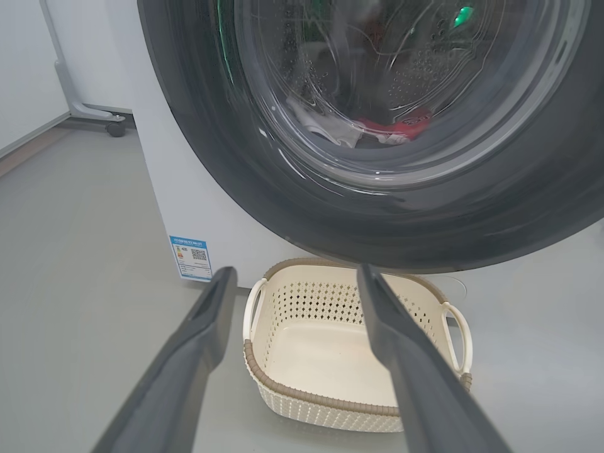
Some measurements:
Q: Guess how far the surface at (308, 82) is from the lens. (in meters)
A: about 0.340 m
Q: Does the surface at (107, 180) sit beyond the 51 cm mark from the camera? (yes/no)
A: yes
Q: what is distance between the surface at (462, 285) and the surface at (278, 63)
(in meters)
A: about 0.390 m
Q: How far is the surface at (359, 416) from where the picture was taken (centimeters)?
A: about 31.6 cm
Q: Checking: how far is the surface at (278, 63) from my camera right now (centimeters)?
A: about 31.3 cm
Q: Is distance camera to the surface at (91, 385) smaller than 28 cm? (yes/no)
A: no
